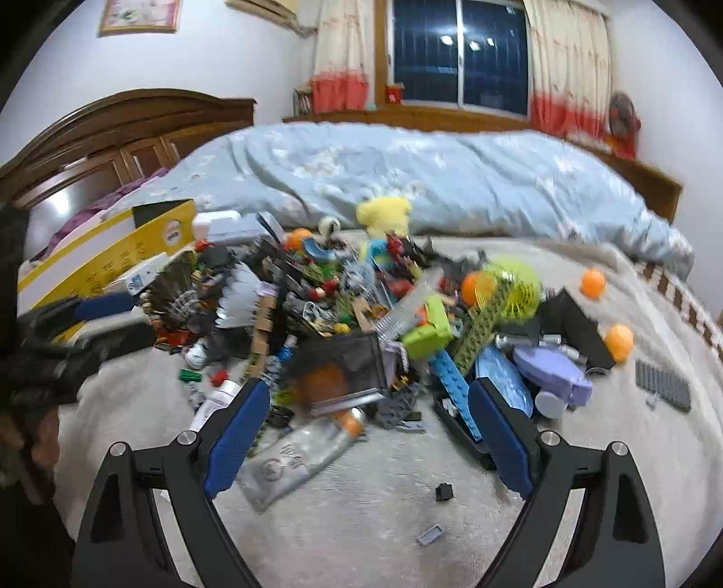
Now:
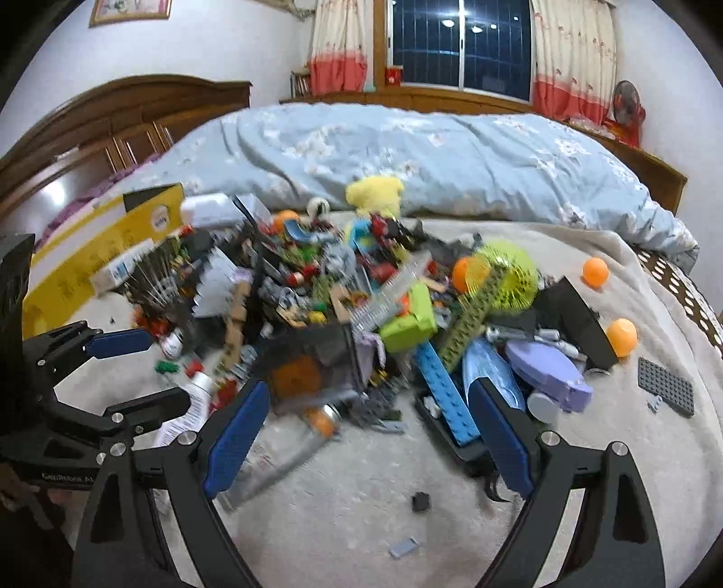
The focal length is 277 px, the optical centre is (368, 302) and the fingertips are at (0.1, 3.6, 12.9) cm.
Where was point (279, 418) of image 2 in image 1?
[310, 421]
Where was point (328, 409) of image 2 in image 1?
[356, 411]
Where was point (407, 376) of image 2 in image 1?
[426, 380]
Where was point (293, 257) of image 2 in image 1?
[314, 273]
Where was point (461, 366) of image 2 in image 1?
[474, 371]
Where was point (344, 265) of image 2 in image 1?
[363, 281]
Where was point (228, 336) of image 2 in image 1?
[254, 347]
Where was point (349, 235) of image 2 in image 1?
[366, 253]
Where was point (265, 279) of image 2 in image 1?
[289, 293]
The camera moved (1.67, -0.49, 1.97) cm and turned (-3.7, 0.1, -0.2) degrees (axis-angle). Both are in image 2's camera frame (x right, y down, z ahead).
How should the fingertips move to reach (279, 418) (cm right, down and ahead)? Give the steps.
Match in image 1: (310, 421)
Lens distortion: too large to triangulate
Depth by eye: about 17.0 cm
Right of the camera: about -6.0 cm
Down from the camera: about 7.9 cm
From the fingertips = (right, down, depth) - fingertips = (-6.0, 7.9, 17.0) - (0.1, 3.6, 12.9) = (-6.1, 4.3, 4.1) cm
Between the fingers? no
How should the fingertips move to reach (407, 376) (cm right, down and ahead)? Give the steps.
Match in image 1: (426, 380)
Lens distortion: too large to triangulate
Depth by eye: about 19.6 cm
Right of the camera: about 2.9 cm
Down from the camera: about 5.3 cm
From the fingertips = (right, down, depth) - fingertips = (2.9, 5.3, 19.6) - (0.1, 3.6, 12.9) = (2.8, 1.7, 6.7) cm
Between the fingers? no
